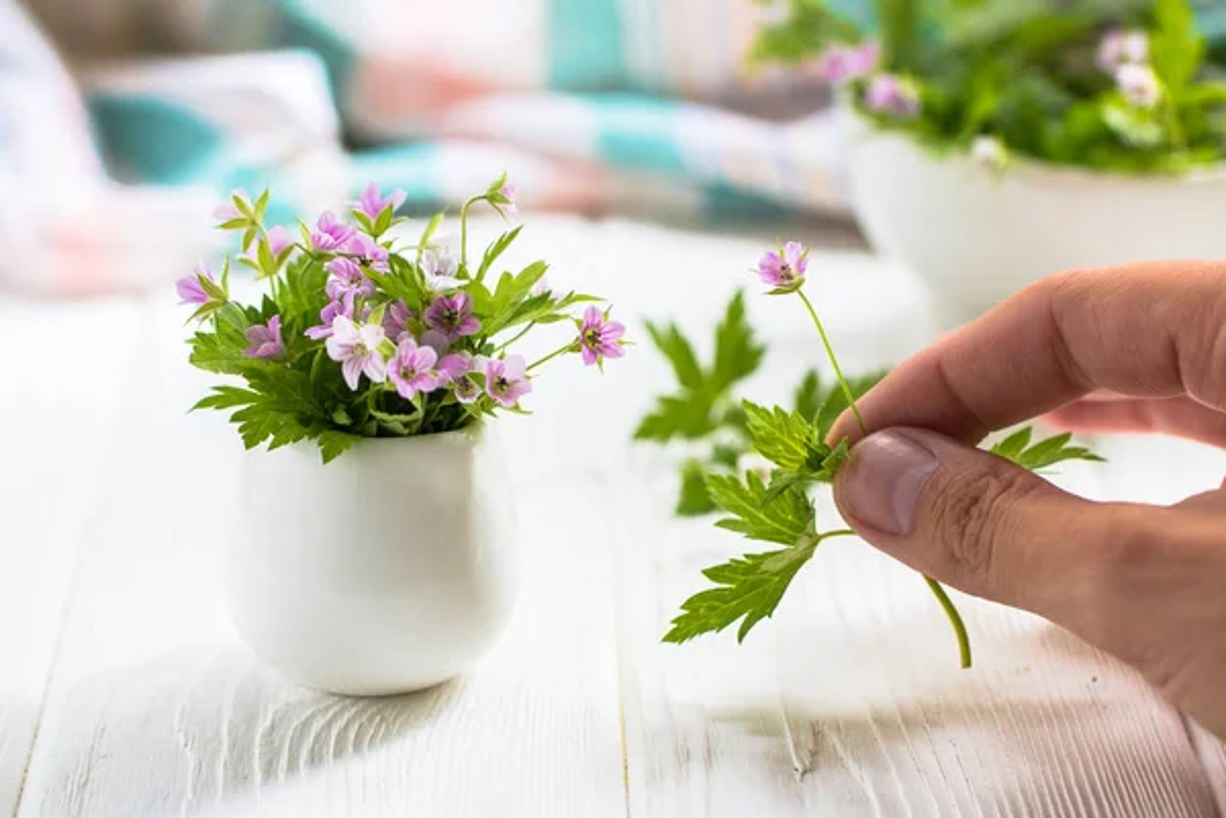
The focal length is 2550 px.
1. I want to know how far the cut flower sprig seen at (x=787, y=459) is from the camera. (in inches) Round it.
20 in
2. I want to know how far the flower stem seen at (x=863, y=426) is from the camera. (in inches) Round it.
21 in
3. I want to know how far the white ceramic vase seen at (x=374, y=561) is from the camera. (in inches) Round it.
20 in
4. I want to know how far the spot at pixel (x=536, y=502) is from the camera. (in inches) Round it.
25 in
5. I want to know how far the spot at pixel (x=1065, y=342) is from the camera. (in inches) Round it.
20 in
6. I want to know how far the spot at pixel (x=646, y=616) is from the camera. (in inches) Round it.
22 in
